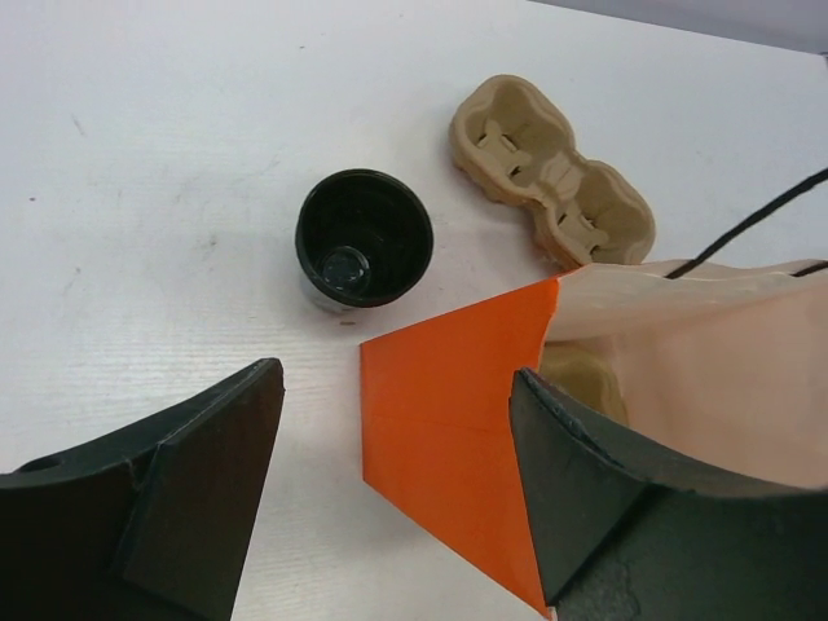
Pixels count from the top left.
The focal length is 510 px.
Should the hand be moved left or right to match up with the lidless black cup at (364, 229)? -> Left
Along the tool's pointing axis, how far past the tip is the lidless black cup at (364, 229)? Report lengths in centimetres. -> 21.9 cm
